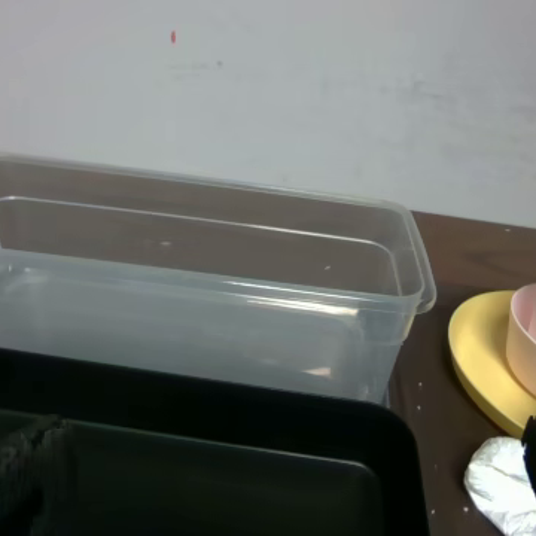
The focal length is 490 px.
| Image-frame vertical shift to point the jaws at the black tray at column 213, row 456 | Down. |
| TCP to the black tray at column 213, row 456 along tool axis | 12.9 centimeters. |
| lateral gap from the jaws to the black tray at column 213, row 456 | 4.8 centimeters left. |
